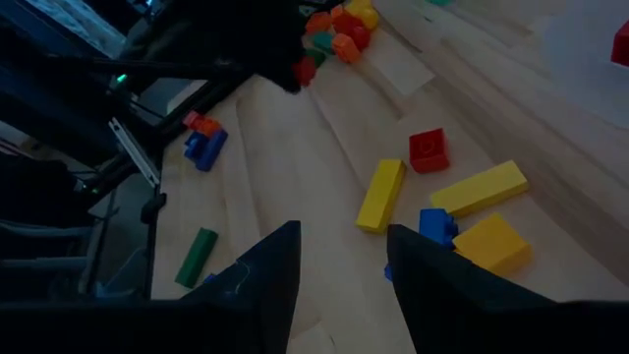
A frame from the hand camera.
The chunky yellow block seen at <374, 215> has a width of 2.7 cm.
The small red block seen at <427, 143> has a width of 3.3 cm.
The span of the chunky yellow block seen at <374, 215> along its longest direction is 7.6 cm.
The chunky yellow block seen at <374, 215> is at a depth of 29.7 cm.
